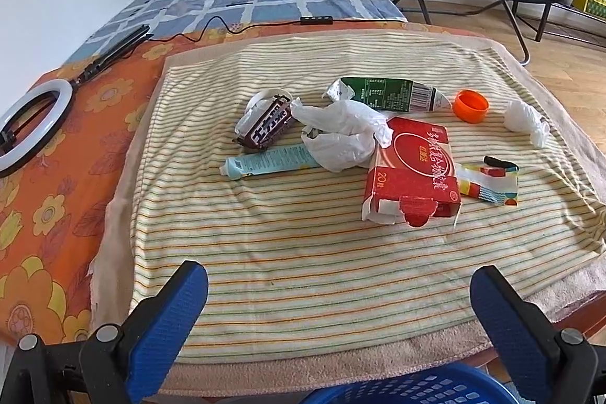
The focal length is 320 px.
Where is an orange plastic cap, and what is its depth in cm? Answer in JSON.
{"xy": [471, 105], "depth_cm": 41.4}
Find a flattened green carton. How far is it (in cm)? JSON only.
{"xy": [387, 95], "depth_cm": 34.6}
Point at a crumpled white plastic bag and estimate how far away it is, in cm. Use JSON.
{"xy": [342, 133], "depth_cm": 30.6}
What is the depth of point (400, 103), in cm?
35.1
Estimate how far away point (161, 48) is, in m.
0.569
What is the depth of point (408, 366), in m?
0.212
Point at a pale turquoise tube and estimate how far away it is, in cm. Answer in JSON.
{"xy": [267, 162], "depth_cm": 32.3}
